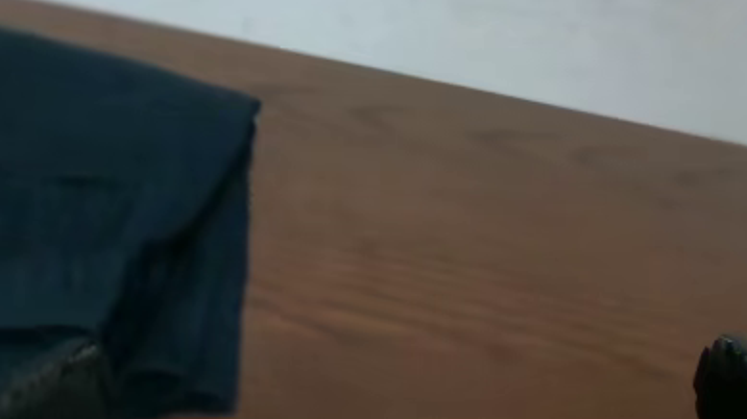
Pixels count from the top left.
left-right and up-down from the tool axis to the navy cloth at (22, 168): left 18.6 cm, then down 6.7 cm
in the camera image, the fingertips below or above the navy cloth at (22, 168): below
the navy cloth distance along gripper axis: 19.2 cm
